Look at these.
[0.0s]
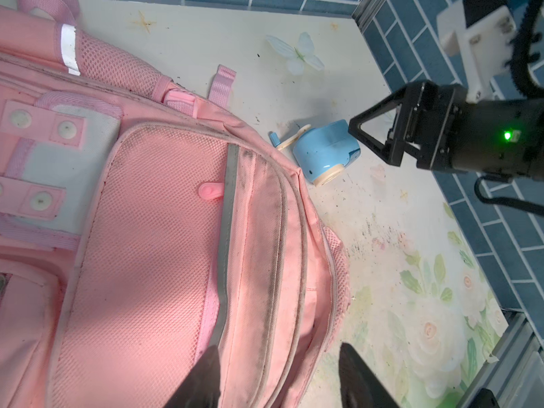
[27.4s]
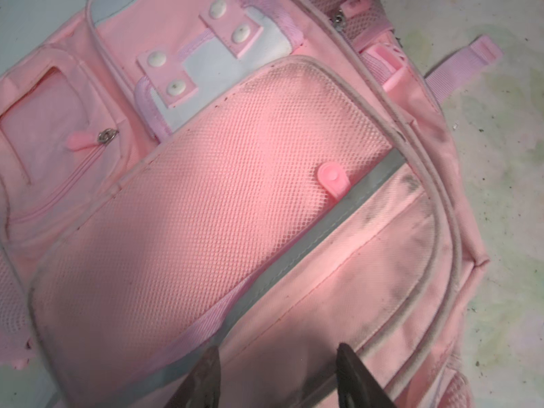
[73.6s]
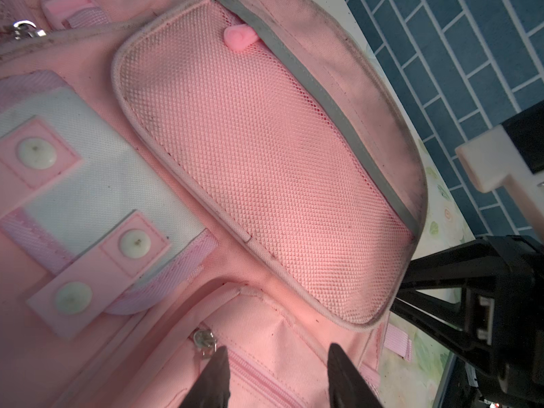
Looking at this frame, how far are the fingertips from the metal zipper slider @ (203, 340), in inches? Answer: around 2.0 inches
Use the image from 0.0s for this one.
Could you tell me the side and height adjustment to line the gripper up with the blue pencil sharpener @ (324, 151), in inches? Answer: 2.6 inches to the right and 1.1 inches up
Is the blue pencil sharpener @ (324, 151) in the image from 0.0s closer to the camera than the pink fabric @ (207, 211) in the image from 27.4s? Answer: no
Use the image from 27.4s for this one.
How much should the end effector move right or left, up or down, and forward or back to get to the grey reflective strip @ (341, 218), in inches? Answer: 1.2 inches to the right, 1.6 inches up and 1.4 inches forward
